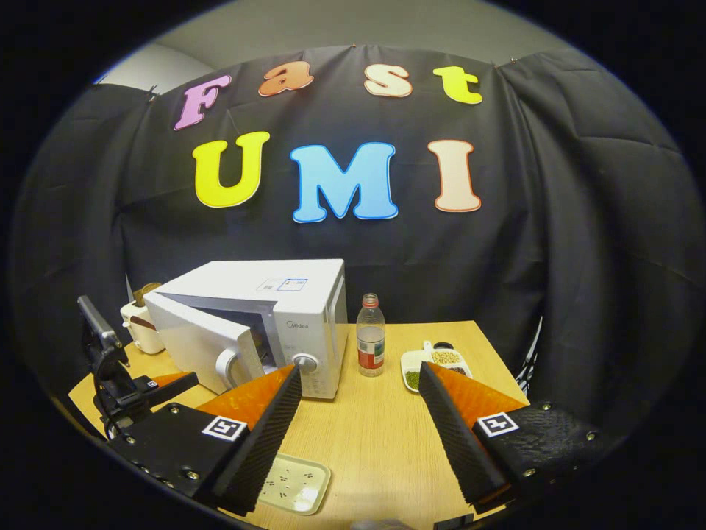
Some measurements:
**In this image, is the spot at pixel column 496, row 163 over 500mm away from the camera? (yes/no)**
Yes.

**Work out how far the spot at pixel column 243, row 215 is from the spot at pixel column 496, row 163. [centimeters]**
Approx. 92.2cm.

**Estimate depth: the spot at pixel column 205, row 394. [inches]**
Approx. 14.1in.

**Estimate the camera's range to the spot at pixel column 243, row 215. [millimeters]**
Approx. 755mm.

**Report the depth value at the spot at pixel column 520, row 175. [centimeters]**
Approx. 62.4cm.

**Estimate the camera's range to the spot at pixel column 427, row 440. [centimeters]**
Approx. 27.7cm.

